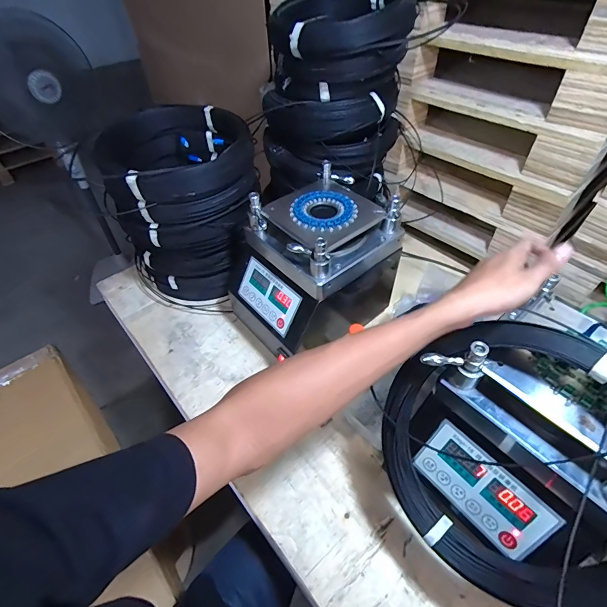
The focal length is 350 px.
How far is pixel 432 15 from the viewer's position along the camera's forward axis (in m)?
0.840

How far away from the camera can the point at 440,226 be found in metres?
1.090

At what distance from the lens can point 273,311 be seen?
0.662m

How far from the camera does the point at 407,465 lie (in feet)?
1.521

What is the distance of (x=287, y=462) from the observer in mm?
610

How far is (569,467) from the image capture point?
36.1cm

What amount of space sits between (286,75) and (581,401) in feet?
2.667

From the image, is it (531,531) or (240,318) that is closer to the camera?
(531,531)

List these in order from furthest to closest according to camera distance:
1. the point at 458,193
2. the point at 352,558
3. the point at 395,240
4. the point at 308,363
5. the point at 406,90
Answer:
1. the point at 458,193
2. the point at 406,90
3. the point at 395,240
4. the point at 352,558
5. the point at 308,363

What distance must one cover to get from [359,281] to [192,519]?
3.234ft

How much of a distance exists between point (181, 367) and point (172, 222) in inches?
11.82

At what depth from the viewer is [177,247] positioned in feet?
2.426

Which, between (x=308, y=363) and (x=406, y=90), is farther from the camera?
(x=406, y=90)

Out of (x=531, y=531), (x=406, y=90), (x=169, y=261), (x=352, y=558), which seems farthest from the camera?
(x=406, y=90)

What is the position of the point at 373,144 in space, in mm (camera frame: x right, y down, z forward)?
(164, -370, 827)

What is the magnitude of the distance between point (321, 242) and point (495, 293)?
0.842 ft

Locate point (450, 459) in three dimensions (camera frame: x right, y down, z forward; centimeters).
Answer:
(19.0, 20.2, 45.8)

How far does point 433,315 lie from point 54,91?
5.590 feet

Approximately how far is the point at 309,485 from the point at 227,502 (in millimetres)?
781

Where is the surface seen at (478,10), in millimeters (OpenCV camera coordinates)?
(410, -685, 829)

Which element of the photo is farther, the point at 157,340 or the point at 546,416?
the point at 157,340

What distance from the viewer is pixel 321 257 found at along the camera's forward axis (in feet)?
1.804

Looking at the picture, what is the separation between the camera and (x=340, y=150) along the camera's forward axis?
2.806 feet
